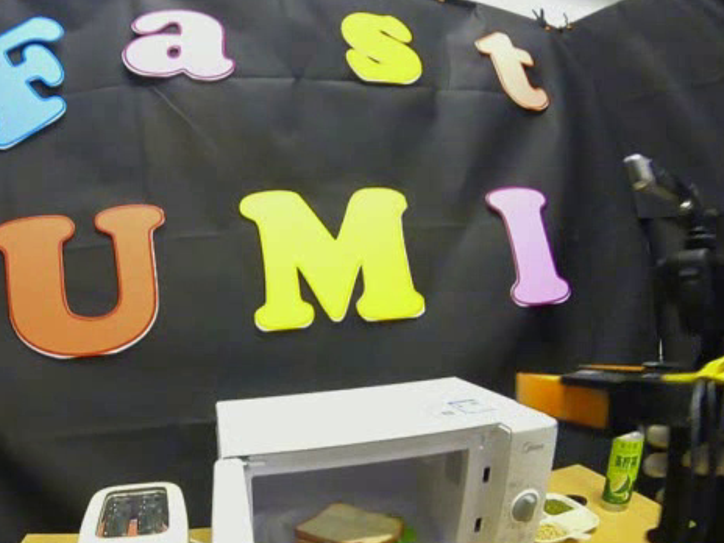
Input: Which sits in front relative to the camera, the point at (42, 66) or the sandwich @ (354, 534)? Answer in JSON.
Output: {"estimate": "sandwich @ (354, 534)"}
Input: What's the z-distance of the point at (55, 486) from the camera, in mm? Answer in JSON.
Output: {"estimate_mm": 650}
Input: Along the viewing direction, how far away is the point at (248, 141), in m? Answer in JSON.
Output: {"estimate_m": 0.937}
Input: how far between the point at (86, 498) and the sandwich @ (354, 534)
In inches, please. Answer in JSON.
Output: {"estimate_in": 19.2}
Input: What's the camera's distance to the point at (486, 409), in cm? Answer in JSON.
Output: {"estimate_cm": 61.4}
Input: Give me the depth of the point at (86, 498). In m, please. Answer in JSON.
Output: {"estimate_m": 0.665}
